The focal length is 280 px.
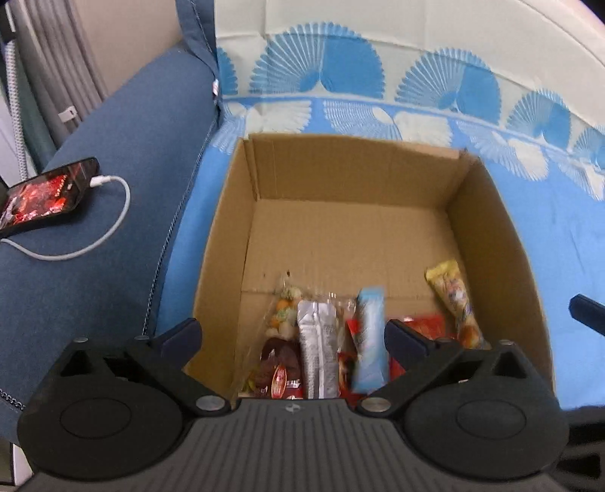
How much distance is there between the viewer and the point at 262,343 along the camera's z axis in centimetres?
26.0

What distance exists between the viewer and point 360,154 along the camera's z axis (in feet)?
0.961

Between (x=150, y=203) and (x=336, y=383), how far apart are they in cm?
26.2

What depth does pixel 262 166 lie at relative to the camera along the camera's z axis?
31.5cm

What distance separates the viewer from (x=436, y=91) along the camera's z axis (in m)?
0.462

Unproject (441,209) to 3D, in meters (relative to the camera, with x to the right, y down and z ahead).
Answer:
(0.202, -0.060, 0.348)

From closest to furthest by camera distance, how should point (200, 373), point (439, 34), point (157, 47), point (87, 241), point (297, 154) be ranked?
point (200, 373), point (87, 241), point (297, 154), point (439, 34), point (157, 47)

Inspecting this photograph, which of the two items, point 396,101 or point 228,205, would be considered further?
point 396,101

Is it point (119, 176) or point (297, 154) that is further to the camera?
point (297, 154)

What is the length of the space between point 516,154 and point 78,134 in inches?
31.41

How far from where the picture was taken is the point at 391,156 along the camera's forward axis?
29.0 centimetres

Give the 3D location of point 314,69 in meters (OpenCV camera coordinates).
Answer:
(0.037, -0.352, 0.459)

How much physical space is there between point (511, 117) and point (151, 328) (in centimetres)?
79.6

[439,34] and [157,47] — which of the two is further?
[157,47]

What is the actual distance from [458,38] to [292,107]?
15.28 inches

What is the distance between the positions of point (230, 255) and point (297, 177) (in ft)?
0.445

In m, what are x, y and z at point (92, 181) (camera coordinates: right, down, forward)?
(-0.189, -0.066, 0.206)

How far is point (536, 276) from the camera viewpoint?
303 mm

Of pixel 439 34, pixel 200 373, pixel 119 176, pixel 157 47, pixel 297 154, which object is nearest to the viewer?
pixel 200 373

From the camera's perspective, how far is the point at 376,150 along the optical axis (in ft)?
0.937

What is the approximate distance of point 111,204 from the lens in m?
0.227

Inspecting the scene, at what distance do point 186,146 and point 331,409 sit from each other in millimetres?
397

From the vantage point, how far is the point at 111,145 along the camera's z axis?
25.9cm
